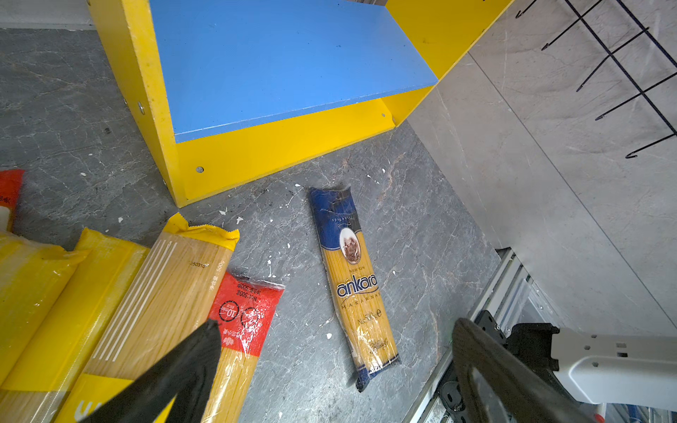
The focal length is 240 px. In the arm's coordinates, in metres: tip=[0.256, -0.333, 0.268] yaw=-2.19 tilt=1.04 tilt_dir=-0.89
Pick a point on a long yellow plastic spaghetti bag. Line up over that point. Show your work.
Long yellow plastic spaghetti bag: pixel (78, 318)
Spot straight below the gripper: (253, 344)
Offset right in the picture: about -0.160 m
Offset up in the picture: about 0.020 m
Picture right, in the arm's axes = (cos(yaw), sin(yaw)) = (cos(-2.19), sin(-2.19)) = (-0.580, -0.814)
Picture up, in the arm's axes = (-sin(yaw), cos(yaw)) = (0.814, -0.580)
Move = offset right * picture right + offset up * picture up = -0.160 * (-0.580, -0.814) + 0.020 * (0.814, -0.580) = (0.109, 0.119) m
New position = tip + move = (0.256, -0.333) + (0.109, 0.119) = (0.365, -0.214) m
Distance to move = sqrt(0.109^2 + 0.119^2) = 0.161 m
Lined up already (within 0.02 m)? 0.161 >= 0.02, so no
